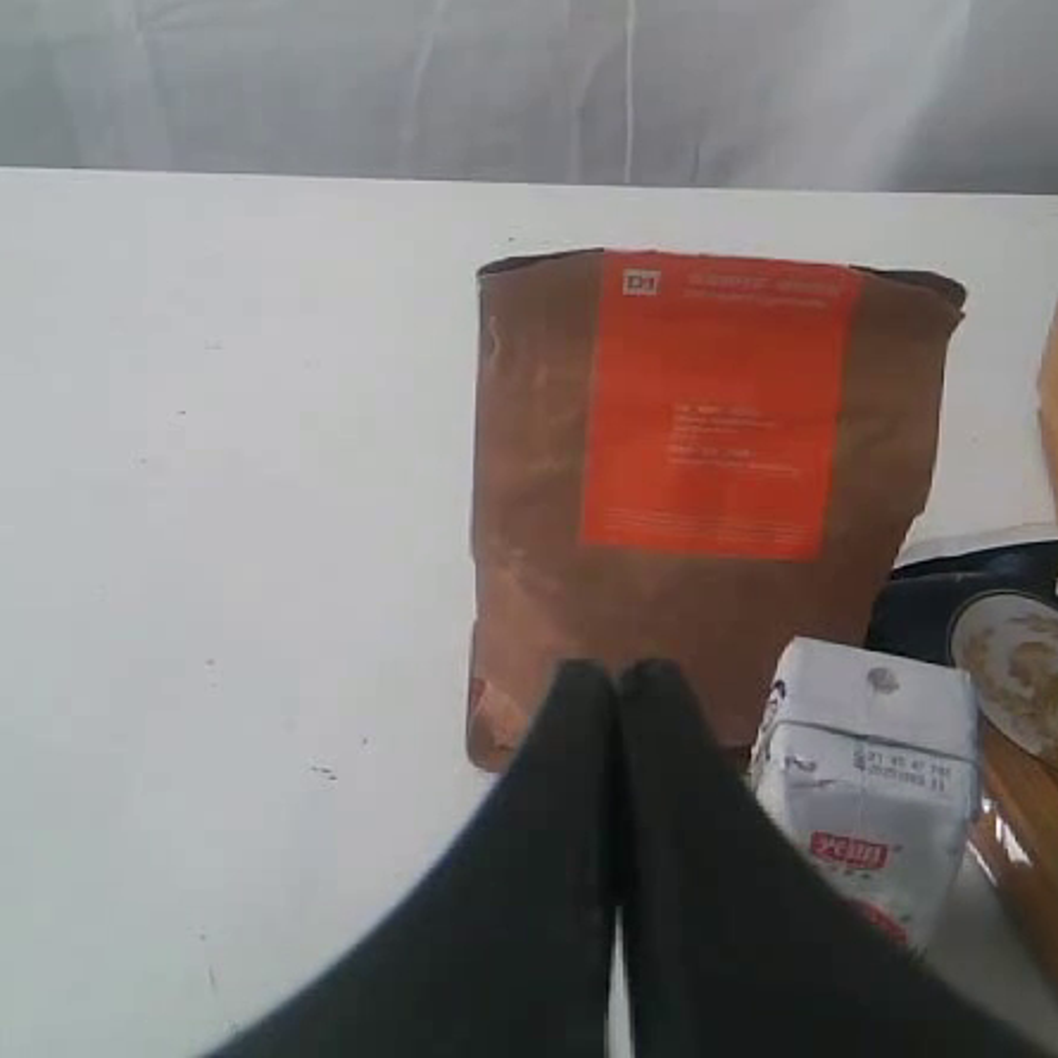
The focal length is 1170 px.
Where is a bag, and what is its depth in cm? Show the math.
Pixel: (707, 429)
Opposite edges: (474, 506), (909, 522)
Apparent span = sqrt((909 - 474)^2 + (522 - 506)^2) = 435 px
True span ≈ 11.8 cm
Distance from the camera = focal length * true span / apparent span = 1170 * 11.8 / 435 = 31.7 cm
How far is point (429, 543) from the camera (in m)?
0.454
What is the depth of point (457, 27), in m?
0.741
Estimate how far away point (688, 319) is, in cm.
29.8
